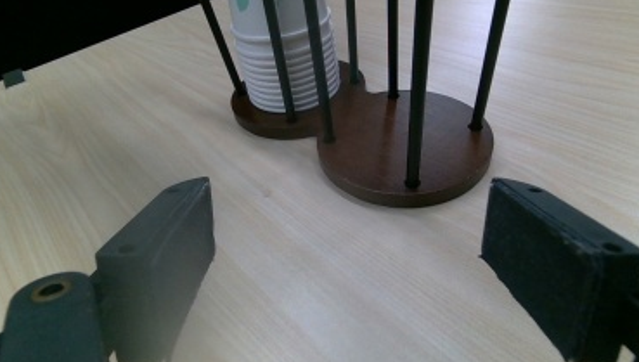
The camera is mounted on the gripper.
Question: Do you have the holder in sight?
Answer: Yes

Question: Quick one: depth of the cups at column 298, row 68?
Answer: I'd say 25.1cm.

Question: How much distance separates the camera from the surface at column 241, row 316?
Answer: Somewhere near 17.2cm.

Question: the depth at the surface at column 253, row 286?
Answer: Its depth is about 18.2cm.

